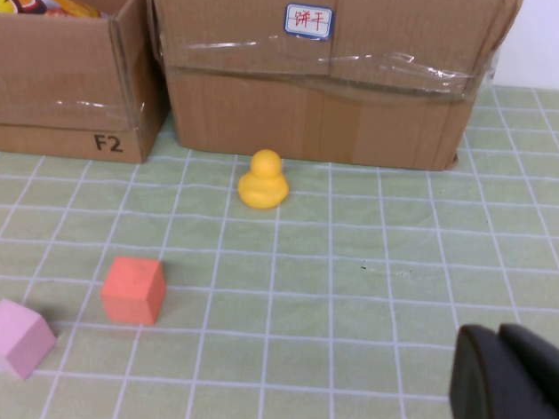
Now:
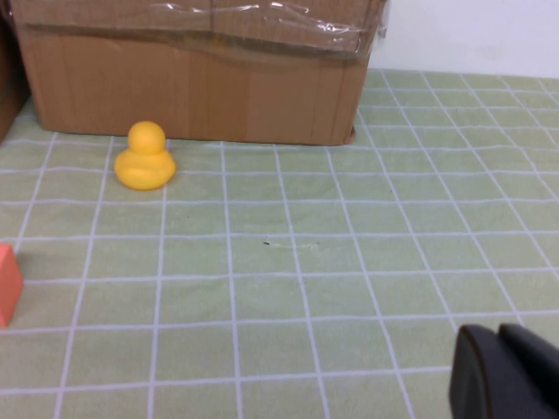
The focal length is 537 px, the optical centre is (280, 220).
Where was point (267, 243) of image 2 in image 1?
[364, 268]
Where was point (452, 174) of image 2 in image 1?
[551, 207]
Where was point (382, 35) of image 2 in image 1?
[491, 77]
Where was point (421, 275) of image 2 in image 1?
[506, 311]
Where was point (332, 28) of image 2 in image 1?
[441, 74]
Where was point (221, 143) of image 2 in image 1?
[330, 164]
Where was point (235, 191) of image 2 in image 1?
[339, 214]
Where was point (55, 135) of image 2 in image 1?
[190, 152]
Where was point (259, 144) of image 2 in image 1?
[364, 166]
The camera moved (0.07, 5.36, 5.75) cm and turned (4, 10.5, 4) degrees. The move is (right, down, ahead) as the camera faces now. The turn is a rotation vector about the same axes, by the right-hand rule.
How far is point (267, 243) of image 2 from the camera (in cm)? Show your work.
Match in image 1: (364, 268)
Lens distortion: small
Without the rotation = (364, 268) rotated by (-4, -10.5, -4) degrees = (270, 303)
Parallax in y = 303 - 243 = 60 px
Pixels from centre = 303 - 220 = 83 px
Depth = (focal length · move down - pixels from centre · move ahead) / parallax = (537 · 5.36 - 83 · 5.75) / 60 = (2878.32 - 477.25) / 60 = 2401.07 / 60 = 40.0 cm
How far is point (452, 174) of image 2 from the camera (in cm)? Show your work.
Match in image 1: (551, 207)
Lens distortion: small
Without the rotation = (551, 207) rotated by (-4, -10.5, -4) degrees = (437, 230)
Parallax in y = 230 - 174 = 56 px
Pixels from centre = 230 - 220 = 10 px
Depth = (focal length · move down - pixels from centre · move ahead) / parallax = (537 · 5.36 - 10 · 5.75) / 56 = (2878.32 - 57.5) / 56 = 2820.82 / 56 = 50.4 cm
